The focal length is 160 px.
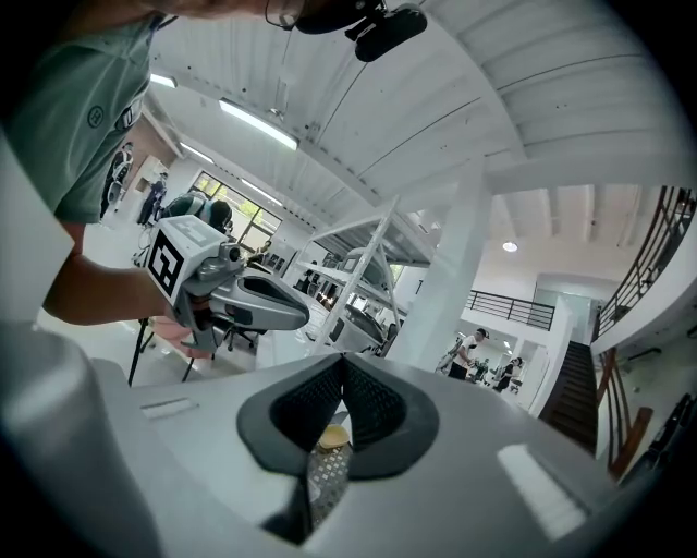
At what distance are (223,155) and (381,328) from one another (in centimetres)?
502.2

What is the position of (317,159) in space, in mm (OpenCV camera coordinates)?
(-378, -1566, 1967)

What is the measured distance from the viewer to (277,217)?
476.5cm

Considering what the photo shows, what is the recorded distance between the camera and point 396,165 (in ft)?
5.480

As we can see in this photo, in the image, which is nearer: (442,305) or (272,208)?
(442,305)

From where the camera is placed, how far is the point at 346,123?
140.9cm

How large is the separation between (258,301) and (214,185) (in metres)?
6.367

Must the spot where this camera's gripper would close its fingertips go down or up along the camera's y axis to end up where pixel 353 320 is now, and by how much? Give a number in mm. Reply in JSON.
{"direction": "down", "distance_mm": 224}

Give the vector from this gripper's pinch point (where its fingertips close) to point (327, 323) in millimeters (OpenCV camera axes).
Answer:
(-90, 206, 754)

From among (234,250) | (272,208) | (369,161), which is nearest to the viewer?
(234,250)

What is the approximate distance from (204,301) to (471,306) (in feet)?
20.143

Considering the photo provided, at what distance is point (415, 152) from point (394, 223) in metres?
1.110

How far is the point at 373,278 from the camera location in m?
1.056

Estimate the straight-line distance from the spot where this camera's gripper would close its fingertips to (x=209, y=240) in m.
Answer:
0.187

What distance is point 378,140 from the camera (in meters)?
1.455

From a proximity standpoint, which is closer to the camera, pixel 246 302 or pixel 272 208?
pixel 246 302

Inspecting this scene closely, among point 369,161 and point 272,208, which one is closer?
point 369,161

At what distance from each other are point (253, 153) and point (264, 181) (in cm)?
86.7

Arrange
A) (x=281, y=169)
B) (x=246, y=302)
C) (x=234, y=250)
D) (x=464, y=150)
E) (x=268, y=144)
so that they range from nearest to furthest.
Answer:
(x=246, y=302), (x=234, y=250), (x=464, y=150), (x=268, y=144), (x=281, y=169)

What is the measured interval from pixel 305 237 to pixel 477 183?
4653 millimetres

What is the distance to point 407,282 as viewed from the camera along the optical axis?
15.722ft

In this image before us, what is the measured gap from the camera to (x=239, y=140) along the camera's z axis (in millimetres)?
2293

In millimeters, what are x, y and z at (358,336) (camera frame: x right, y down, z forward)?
(82, 371, 958)

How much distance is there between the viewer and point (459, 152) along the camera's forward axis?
1.105m

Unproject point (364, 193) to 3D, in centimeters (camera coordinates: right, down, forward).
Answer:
(28.2, -120.7, 229.7)

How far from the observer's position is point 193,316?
0.469 ft

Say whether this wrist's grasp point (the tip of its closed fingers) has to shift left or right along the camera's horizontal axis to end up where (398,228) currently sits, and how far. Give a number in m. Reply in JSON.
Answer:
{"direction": "right", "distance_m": 0.333}
